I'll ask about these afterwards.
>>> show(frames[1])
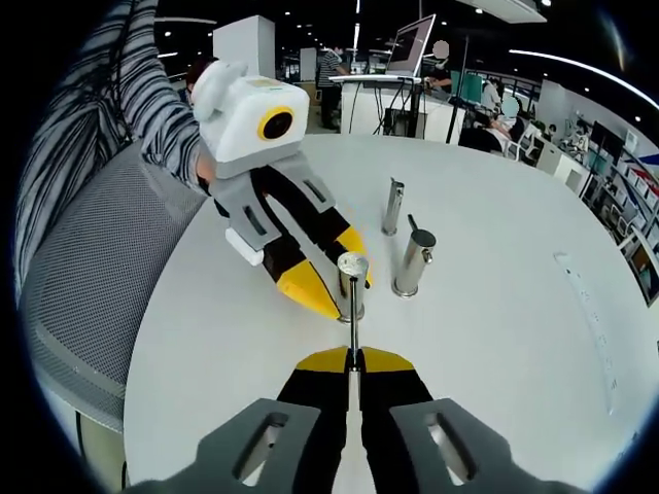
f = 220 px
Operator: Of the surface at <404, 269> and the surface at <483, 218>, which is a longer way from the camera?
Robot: the surface at <483, 218>
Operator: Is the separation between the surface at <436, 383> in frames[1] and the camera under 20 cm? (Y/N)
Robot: Y
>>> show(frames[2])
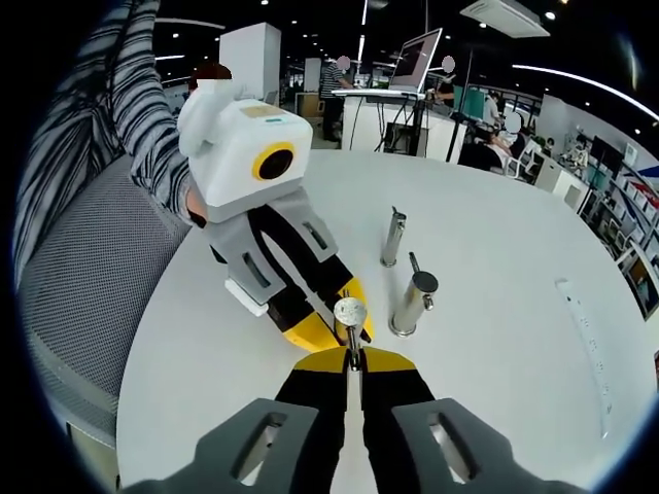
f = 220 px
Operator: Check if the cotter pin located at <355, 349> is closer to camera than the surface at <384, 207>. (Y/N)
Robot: Y
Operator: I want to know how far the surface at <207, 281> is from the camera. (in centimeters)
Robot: 20.9 cm
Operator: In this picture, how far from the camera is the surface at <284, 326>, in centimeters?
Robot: 12.3 cm
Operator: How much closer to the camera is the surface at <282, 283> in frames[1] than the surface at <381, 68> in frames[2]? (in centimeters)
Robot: 304.7 cm
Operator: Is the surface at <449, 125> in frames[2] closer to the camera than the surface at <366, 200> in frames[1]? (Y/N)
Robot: N
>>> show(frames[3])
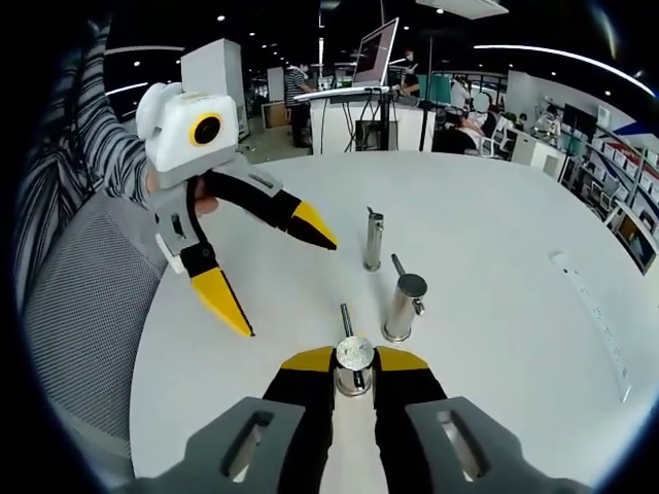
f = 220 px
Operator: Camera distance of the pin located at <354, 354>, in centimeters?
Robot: 10.4 cm
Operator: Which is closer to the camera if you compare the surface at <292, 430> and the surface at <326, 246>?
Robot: the surface at <292, 430>
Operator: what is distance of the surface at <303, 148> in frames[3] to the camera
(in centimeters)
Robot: 291.7 cm
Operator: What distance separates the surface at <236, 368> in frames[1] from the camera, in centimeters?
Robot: 14.0 cm
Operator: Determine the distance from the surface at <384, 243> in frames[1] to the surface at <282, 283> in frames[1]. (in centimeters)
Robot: 13.9 cm
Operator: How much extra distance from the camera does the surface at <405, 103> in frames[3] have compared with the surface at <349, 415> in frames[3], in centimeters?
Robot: 184.8 cm
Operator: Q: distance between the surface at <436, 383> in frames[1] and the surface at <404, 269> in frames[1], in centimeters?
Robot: 9.9 cm
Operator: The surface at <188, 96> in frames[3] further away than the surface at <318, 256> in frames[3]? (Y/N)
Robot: N
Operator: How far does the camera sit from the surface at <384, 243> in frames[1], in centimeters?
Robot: 23.9 cm
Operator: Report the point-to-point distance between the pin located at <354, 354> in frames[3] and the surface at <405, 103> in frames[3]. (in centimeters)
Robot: 263.8 cm
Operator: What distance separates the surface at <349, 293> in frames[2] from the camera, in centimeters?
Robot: 15.4 cm
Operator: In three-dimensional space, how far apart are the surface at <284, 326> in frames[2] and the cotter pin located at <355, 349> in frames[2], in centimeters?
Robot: 4.5 cm
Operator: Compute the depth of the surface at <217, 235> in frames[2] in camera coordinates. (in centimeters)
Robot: 12.2 cm
